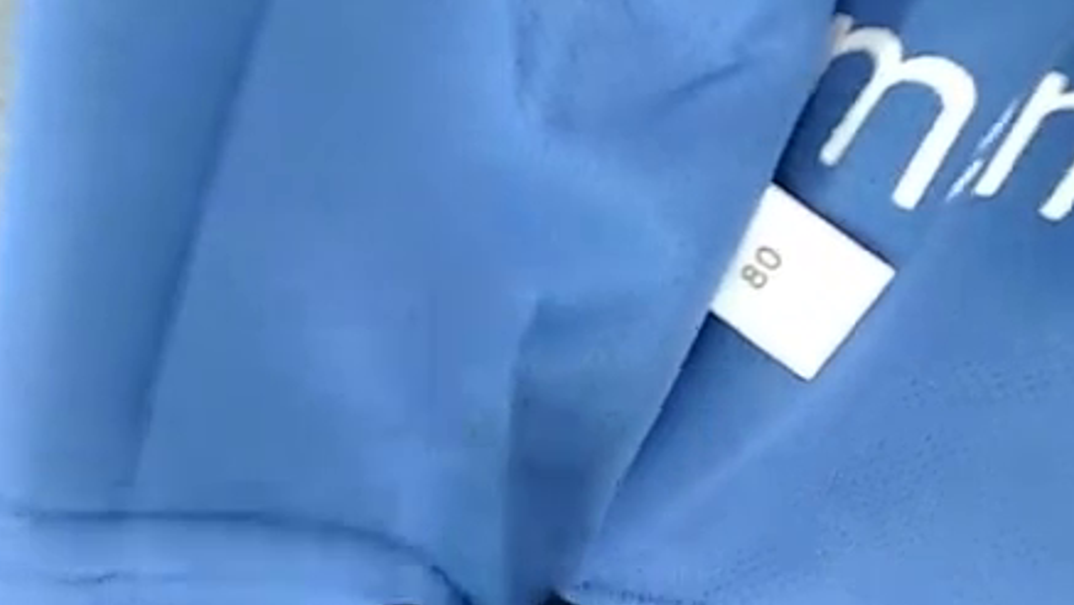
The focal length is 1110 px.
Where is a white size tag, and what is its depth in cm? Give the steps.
Position in the image: (802, 281)
Edges: (752, 341), (834, 227)
Apparent size = √((834 - 752)² + (341 - 227)²) = 140 px
Real size ≈ 1.5 cm
Distance = focal length × real size / apparent size = 1110 × 1.5 / 140 = 11.9 cm
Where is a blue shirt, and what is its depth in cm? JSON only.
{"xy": [453, 229], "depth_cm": 12.5}
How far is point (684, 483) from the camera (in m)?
0.138
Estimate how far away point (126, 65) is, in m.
0.117
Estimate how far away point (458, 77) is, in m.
0.118
